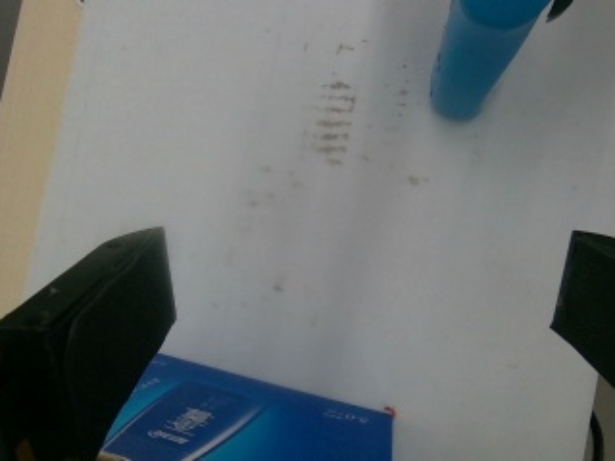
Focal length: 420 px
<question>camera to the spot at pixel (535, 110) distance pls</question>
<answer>about 323 mm</answer>
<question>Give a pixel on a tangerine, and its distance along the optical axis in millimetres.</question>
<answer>no tangerine visible</answer>
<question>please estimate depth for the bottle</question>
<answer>about 230 mm</answer>
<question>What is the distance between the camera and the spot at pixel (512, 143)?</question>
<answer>about 324 mm</answer>
